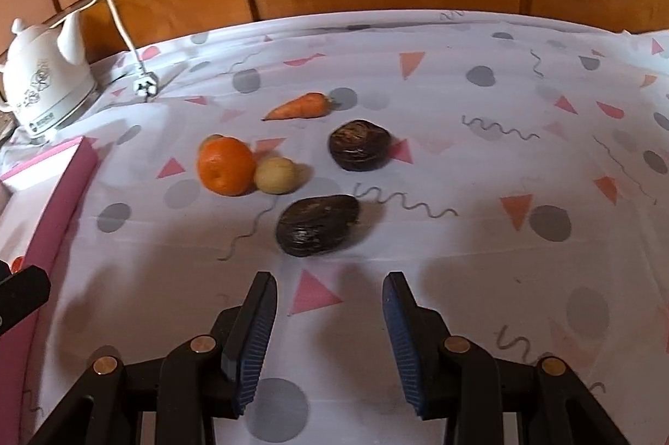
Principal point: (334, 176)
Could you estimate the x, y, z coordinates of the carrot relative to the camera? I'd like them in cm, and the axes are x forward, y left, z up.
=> (27.4, 1.2, 7.2)
